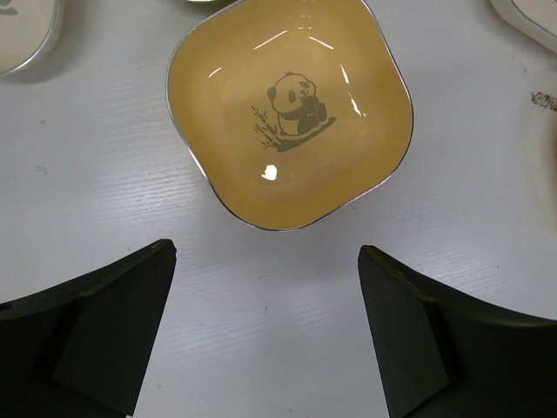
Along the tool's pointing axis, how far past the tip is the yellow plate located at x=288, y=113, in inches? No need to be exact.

5

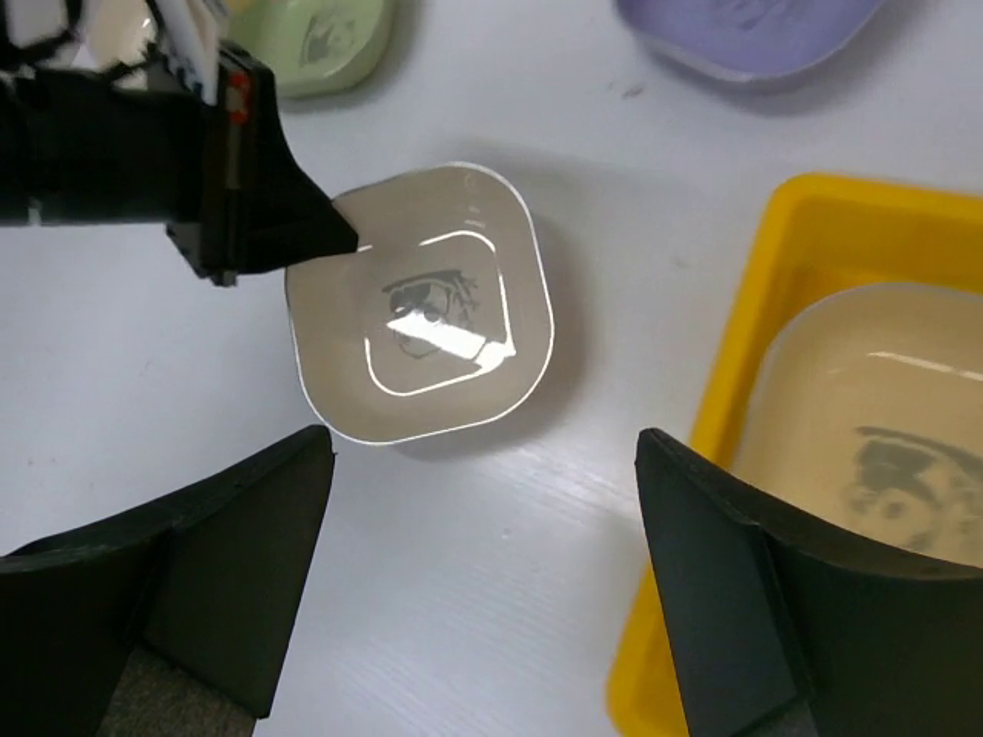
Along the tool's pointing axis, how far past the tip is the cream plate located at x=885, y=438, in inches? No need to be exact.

2

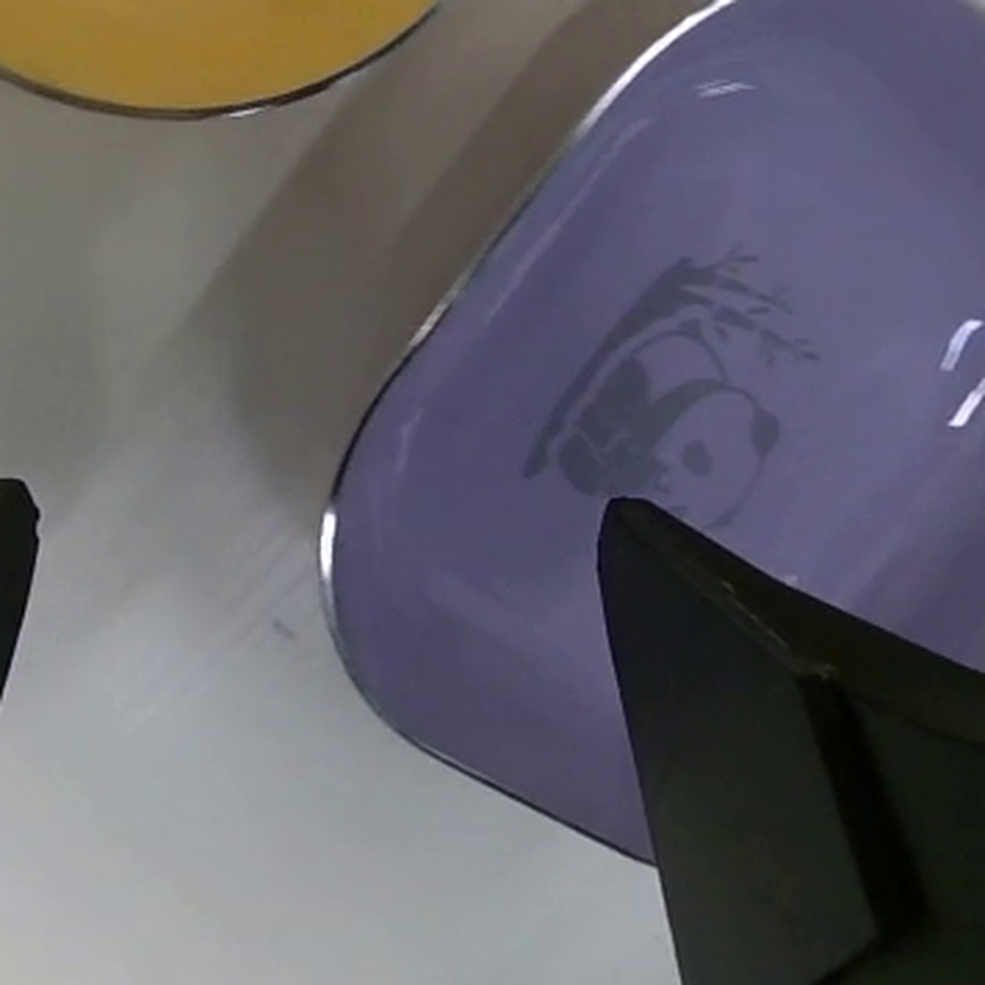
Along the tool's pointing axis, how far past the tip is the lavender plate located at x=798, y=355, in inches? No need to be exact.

2

